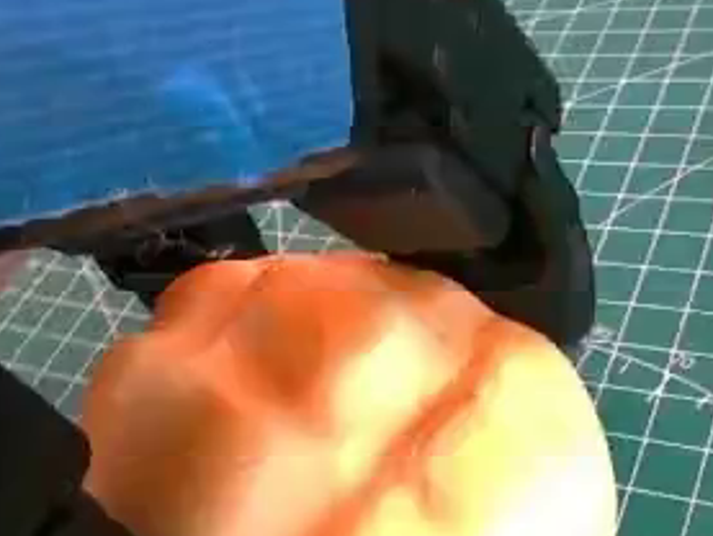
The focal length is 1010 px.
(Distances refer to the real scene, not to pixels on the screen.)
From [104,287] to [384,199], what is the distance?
4.83 inches

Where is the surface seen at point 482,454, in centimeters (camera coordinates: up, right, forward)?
(-2.2, 1.5, 11.9)

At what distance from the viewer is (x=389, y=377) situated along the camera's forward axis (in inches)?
4.86

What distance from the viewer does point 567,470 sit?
0.122m

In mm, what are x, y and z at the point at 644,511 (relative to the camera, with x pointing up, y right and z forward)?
(-37, 43, 150)

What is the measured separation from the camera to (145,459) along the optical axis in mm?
117

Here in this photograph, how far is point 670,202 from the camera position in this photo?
198 millimetres

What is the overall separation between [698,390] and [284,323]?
0.246ft

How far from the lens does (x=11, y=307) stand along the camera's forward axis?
9.21 inches

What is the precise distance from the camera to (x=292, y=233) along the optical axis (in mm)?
227

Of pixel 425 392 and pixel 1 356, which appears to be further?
pixel 1 356

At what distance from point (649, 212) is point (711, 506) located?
0.068m

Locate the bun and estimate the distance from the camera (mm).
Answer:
(356, 490), 118 mm

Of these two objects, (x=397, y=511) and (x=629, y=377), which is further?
(x=629, y=377)

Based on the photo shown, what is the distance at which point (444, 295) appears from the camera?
0.135 m

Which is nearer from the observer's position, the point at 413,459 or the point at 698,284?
the point at 413,459

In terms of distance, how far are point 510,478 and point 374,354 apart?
0.022 meters

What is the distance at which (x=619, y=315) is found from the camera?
181 mm
